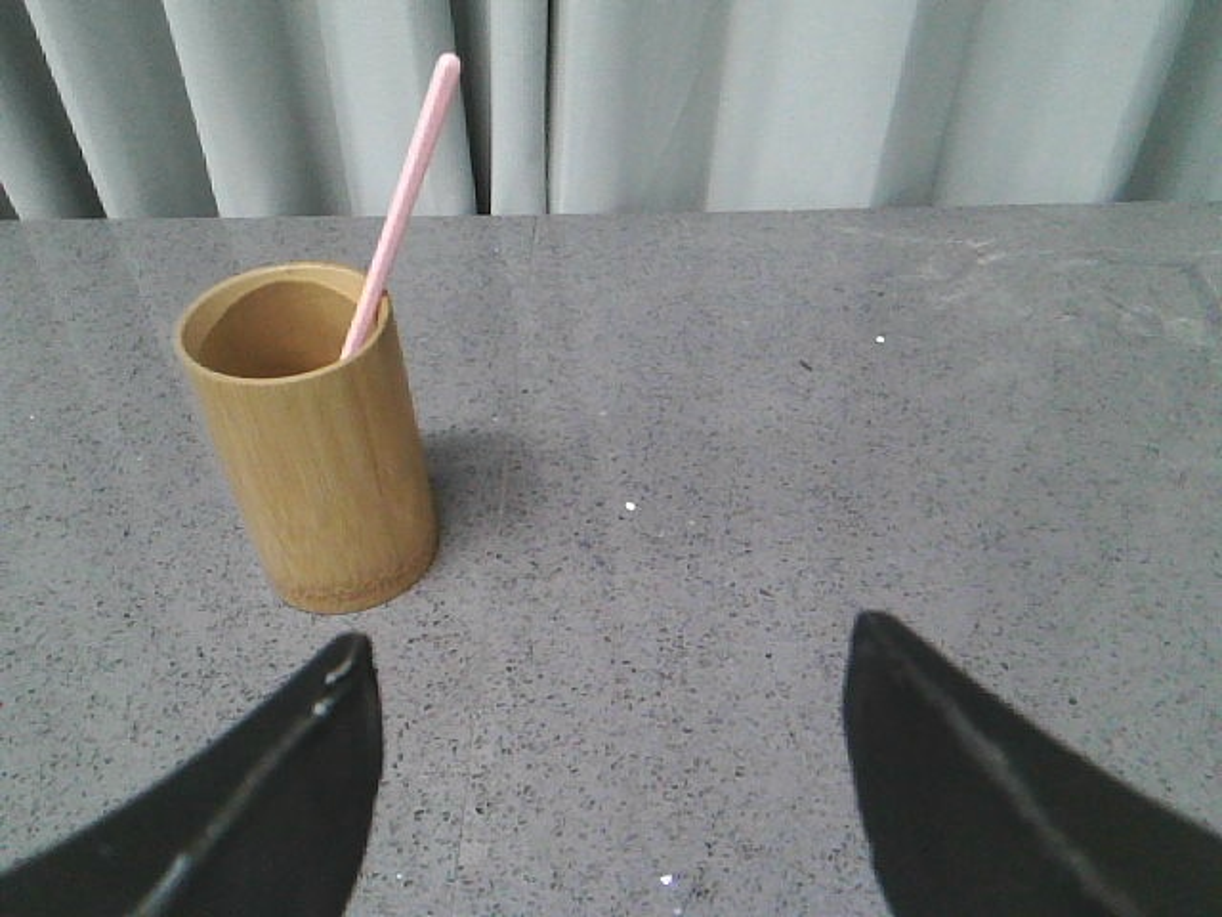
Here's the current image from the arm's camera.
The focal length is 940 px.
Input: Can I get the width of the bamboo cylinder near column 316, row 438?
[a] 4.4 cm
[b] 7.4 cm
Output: b
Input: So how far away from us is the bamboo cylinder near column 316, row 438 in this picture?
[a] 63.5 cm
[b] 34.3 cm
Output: b
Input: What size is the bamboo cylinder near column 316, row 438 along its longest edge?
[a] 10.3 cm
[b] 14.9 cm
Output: b
